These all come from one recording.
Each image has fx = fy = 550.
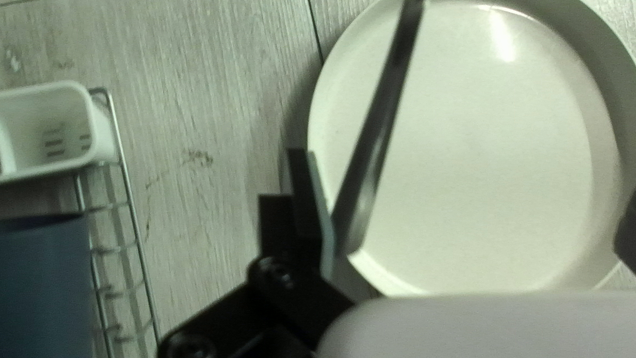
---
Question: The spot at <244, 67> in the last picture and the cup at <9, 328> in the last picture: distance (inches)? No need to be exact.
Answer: 9 inches.

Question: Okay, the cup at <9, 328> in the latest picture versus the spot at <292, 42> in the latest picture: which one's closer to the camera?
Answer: The cup at <9, 328> in the latest picture.

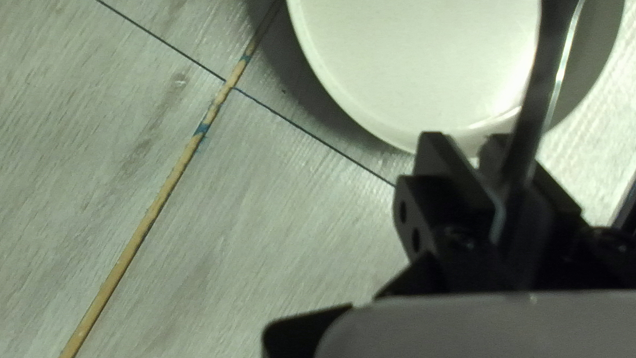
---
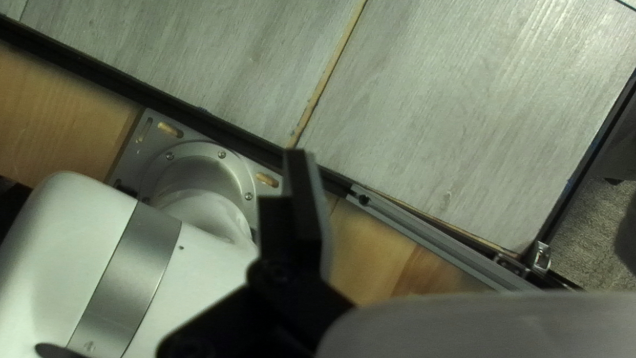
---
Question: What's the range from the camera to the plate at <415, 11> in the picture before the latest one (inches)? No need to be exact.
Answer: 15 inches.

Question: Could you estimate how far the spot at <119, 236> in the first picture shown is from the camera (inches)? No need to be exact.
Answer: 15 inches.

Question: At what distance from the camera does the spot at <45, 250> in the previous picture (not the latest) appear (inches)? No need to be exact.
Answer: 13 inches.

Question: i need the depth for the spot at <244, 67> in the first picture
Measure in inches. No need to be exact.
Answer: 15 inches.

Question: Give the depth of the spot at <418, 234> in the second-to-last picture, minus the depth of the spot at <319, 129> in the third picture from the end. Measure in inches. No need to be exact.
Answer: -10 inches.

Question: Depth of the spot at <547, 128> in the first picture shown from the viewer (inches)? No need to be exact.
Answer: 17 inches.

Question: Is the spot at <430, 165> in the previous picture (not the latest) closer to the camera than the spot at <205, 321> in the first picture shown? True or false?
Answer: False.

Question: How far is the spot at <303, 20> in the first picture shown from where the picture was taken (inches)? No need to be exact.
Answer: 16 inches.

